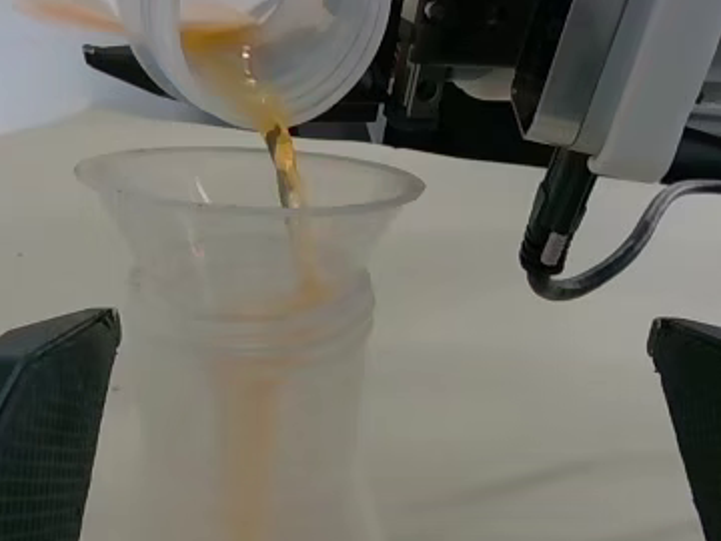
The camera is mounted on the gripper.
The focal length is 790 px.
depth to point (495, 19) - 0.16 metres
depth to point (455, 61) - 0.16 metres
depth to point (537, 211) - 0.19 metres
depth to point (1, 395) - 0.07 metres
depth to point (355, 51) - 0.17 metres
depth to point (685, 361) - 0.09 metres
